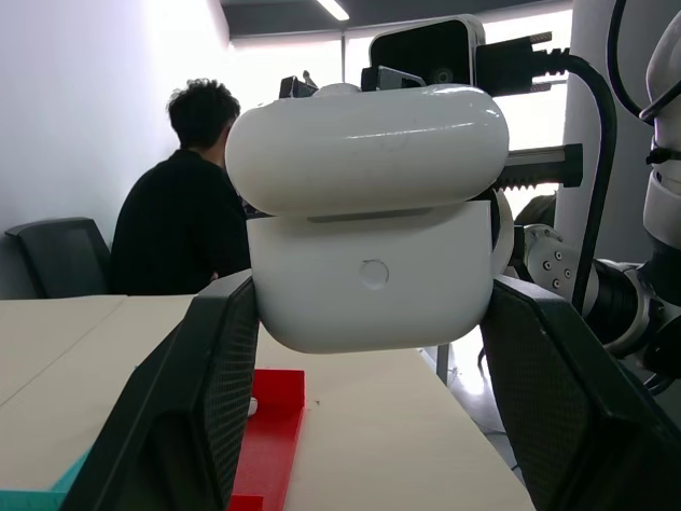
Input: Estimate how far the surface at (x=393, y=339) lies from the white case at pixel (x=374, y=228) in the physical scene. A rough figure will do.
Output: 2 cm.
Input: The surface at (x=658, y=109) is how far from the surface at (x=454, y=301)? A rough figure will do.
Output: 26 cm.
Input: the white case at pixel (x=374, y=228) further from lens than the surface at (x=658, y=109)
Yes or no?
Output: No.
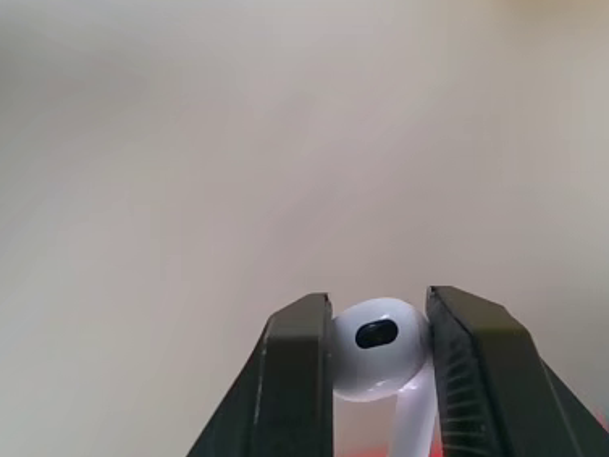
Input: The surface at (x=453, y=289) is how far from the surface at (x=425, y=410)? A rough figure will do.
Output: 2 cm.
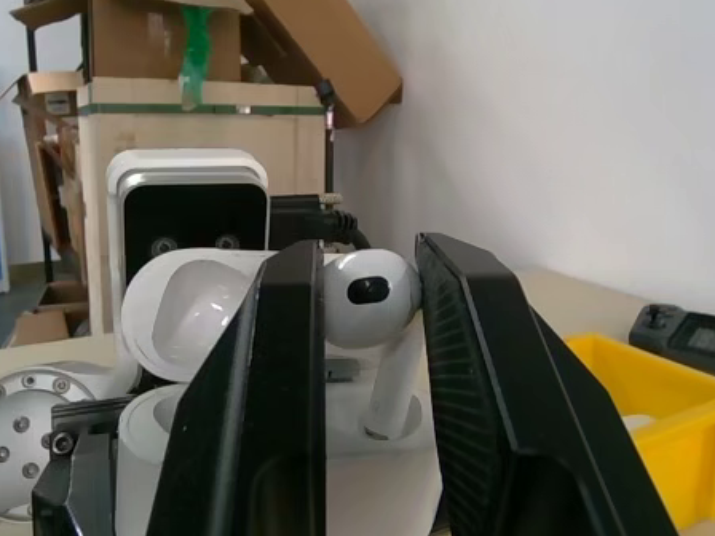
Input: The tiny white stemmed earbud at pixel (x=372, y=326) is how far from the surface at (x=554, y=351)? A rough figure will do.
Output: 3 cm.
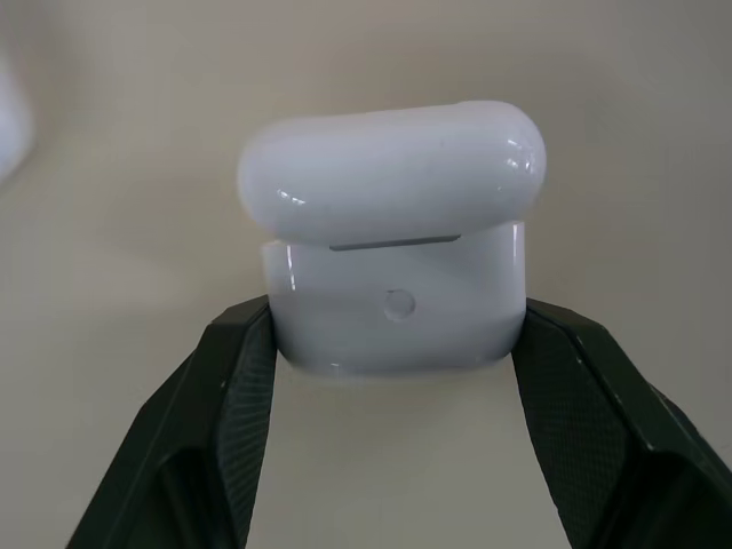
Input: The surface at (x=679, y=421) is how far from the surface at (x=304, y=334)? A rough figure will do.
Output: 6 cm.
